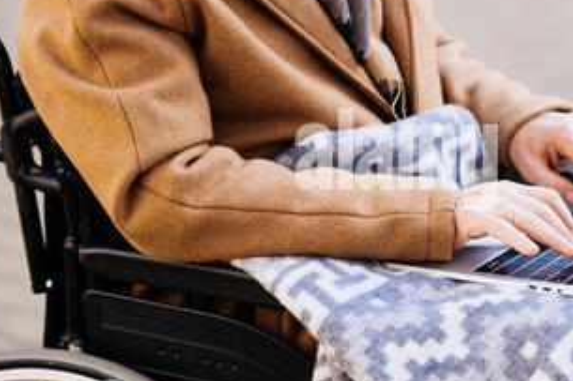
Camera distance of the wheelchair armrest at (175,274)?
Depth: 186.7 cm.
